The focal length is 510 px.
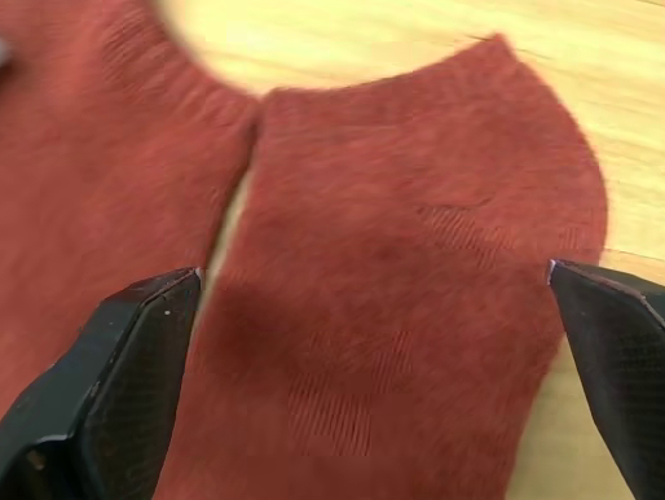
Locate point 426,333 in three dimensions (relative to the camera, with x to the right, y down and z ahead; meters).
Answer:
(0.024, 0.021, 0.129)

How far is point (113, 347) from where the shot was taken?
6.8cm

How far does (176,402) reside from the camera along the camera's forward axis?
90 millimetres

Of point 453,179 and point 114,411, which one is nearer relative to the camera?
point 114,411

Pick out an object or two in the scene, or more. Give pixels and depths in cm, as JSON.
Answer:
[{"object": "red sock", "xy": [403, 294], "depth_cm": 13.0}]

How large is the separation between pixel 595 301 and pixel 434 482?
6.2 cm

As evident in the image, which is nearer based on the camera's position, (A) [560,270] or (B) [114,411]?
(B) [114,411]

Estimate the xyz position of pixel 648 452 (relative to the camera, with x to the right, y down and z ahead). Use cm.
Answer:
(4.6, 2.9, 7.4)

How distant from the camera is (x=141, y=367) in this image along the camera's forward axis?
0.073 metres

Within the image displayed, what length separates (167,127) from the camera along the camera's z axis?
5.81 inches

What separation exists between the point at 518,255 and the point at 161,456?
0.099m

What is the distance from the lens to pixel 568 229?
0.140 metres

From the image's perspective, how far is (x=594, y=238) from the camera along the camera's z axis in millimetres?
140

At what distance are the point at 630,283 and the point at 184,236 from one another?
10.4cm

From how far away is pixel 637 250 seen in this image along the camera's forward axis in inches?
5.69

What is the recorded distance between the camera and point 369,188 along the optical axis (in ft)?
0.451

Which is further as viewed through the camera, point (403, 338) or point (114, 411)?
point (403, 338)

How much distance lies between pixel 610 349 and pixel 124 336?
2.98 inches
